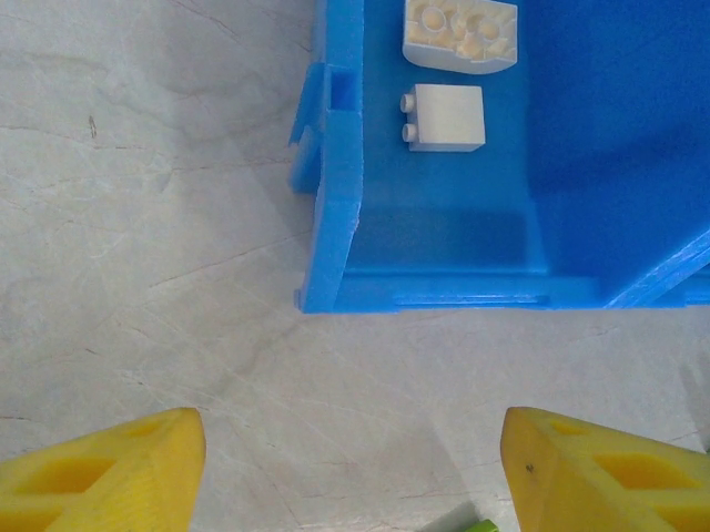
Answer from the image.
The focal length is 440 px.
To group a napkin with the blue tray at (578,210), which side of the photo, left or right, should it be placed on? right
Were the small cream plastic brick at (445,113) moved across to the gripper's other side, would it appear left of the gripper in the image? yes
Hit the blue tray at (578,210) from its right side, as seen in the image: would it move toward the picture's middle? yes
